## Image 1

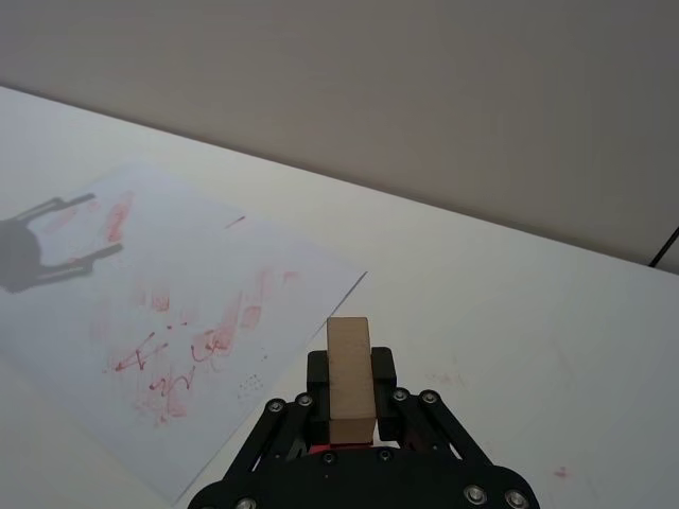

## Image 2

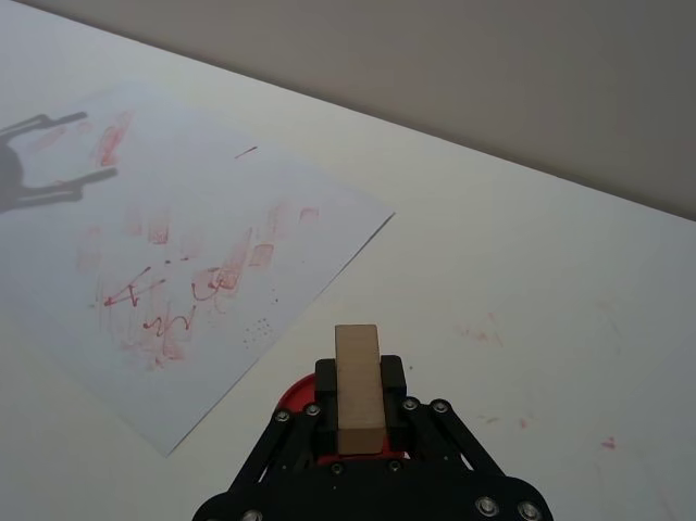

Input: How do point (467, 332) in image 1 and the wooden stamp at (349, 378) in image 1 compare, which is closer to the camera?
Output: The wooden stamp at (349, 378) in image 1, it seems.
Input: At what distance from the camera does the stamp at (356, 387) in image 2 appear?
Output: Approximately 155 millimetres.
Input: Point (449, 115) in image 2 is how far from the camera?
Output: The camera is 376 millimetres from point (449, 115) in image 2.
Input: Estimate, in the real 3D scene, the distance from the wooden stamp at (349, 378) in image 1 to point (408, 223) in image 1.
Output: Just about 246 millimetres.
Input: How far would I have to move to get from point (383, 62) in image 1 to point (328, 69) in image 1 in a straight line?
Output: That's roughly 53 millimetres.
